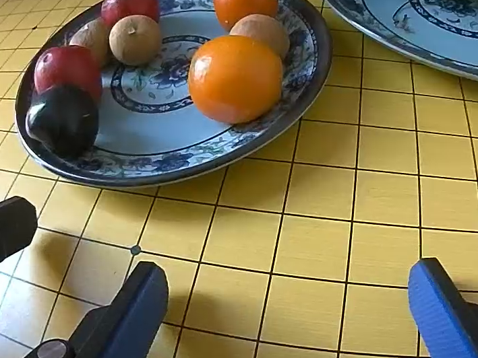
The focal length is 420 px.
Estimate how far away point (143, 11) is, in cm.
18.8
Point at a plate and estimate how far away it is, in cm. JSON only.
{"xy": [458, 32], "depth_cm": 19.7}
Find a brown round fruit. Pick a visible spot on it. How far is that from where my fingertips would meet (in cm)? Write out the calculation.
Where the fingertips would meet: at (293, 271), depth ≈ 12.9 cm
Brown round fruit: at (256, 26), depth ≈ 16.3 cm
Forward = object depth − fingertip depth = 16.3 − 12.9 = 3.4 cm
Right of the fingertips ≈ -1.5 cm
Down from the fingertips ≈ -9.0 cm
Straight-line distance = √(forward² + right² + down²) = √(3.4² + (-1.5)² + (-9.0)²) = 9.7 cm
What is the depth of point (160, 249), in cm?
13.2
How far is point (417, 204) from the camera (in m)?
0.140
